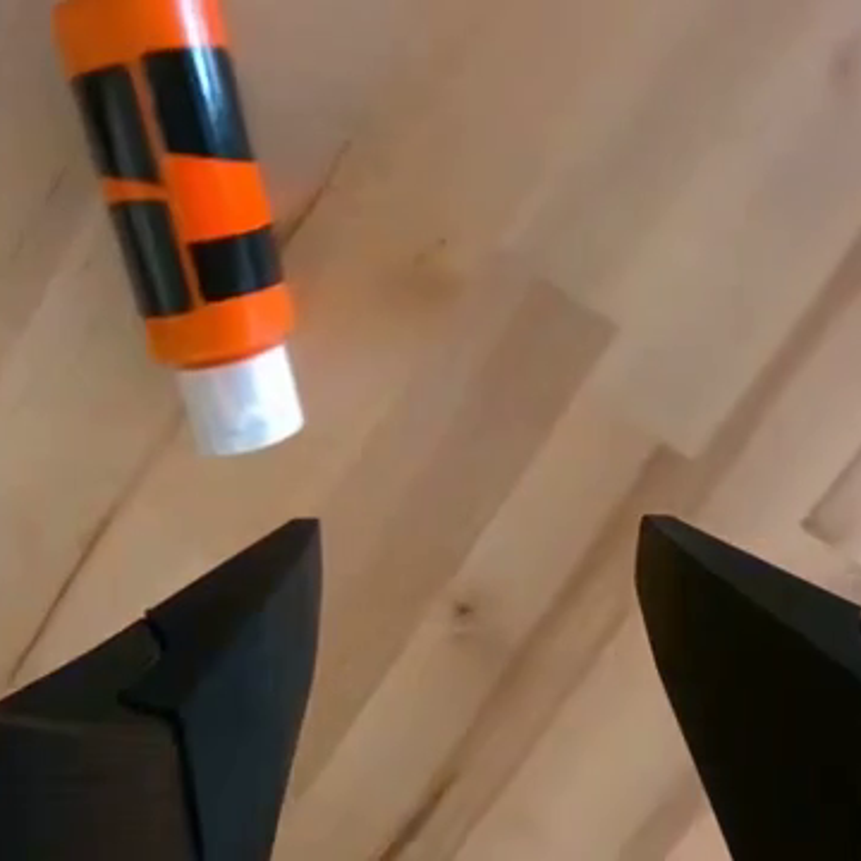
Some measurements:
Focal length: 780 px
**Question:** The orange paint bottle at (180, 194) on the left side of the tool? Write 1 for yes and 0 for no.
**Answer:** 1

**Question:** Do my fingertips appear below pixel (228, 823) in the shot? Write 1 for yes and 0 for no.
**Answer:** 0.

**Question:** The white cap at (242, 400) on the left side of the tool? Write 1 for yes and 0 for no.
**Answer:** 1

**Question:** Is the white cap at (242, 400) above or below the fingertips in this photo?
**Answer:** Above.

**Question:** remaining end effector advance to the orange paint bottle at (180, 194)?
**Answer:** About 0.071 m.

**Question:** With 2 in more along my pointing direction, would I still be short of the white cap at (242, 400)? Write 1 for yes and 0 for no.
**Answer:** 1

